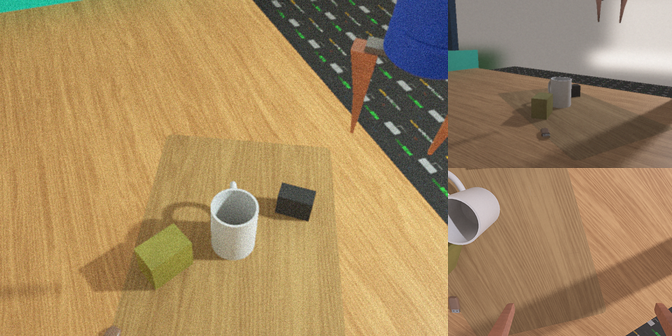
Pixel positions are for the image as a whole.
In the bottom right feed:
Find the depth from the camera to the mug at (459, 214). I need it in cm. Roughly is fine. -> Approx. 35 centimetres
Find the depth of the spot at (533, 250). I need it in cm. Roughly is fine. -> Approx. 39 centimetres
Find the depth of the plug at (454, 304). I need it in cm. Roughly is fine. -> Approx. 44 centimetres
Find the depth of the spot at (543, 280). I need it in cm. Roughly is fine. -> Approx. 42 centimetres
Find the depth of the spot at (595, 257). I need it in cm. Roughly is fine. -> Approx. 40 centimetres
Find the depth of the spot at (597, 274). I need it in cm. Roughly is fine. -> Approx. 41 centimetres
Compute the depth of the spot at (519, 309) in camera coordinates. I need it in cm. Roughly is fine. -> Approx. 46 centimetres
